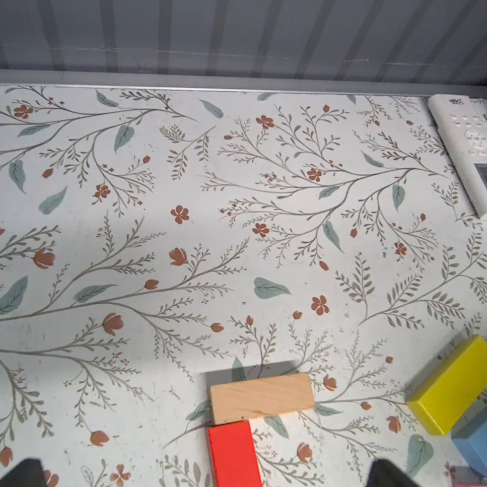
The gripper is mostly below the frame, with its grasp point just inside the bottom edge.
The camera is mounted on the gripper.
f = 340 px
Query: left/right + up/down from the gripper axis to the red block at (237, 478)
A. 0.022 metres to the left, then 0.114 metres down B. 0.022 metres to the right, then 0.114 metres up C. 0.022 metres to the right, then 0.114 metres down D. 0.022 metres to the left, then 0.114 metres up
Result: C
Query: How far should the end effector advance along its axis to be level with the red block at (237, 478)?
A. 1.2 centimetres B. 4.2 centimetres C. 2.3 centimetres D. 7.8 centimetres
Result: D
